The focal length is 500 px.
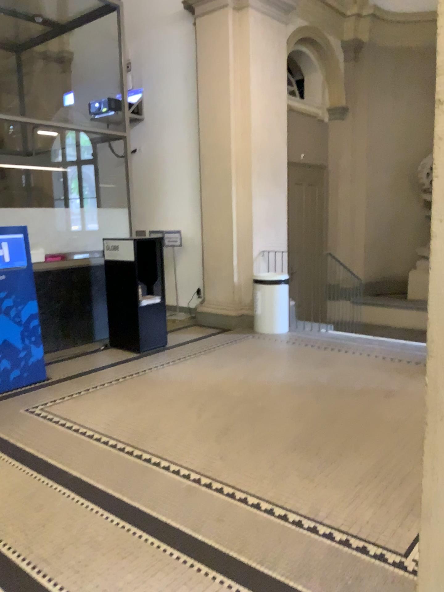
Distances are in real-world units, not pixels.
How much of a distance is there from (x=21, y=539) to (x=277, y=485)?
1284mm

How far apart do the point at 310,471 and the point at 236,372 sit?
186 cm

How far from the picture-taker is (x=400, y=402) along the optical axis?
12.5 ft

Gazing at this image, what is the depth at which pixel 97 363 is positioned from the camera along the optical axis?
4988 millimetres

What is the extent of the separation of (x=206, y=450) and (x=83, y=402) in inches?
52.0

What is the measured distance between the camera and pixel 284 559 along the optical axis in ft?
6.82

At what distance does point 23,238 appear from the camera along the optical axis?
446 centimetres

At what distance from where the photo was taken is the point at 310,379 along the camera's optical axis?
4375 millimetres

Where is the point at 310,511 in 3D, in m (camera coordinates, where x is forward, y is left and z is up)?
(2.42, -0.42, -1.06)

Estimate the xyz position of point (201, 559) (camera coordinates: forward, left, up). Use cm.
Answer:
(209, 9, -112)

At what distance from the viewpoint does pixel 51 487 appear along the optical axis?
2699mm

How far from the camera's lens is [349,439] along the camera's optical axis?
10.4 ft

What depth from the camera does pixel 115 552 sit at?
7.08ft

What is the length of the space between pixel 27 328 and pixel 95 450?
1706 millimetres

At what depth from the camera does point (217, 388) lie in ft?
13.8

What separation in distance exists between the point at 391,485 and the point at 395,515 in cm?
28

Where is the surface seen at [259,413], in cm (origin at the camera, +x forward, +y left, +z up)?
(364, -27, -88)

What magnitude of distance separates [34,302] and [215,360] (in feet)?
6.04
